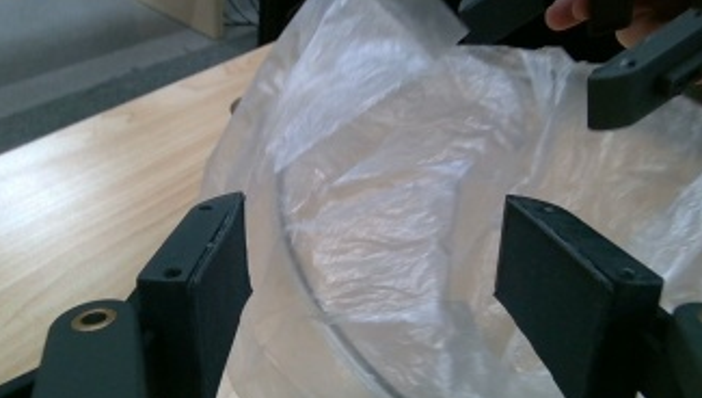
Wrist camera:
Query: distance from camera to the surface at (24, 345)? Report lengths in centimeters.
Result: 23.9 cm
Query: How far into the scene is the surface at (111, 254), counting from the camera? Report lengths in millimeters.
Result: 289 mm
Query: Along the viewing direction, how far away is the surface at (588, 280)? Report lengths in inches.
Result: 2.9 in
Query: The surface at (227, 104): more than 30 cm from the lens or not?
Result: Yes
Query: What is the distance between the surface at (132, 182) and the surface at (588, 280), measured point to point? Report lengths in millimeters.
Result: 332 mm
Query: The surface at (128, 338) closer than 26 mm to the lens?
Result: No
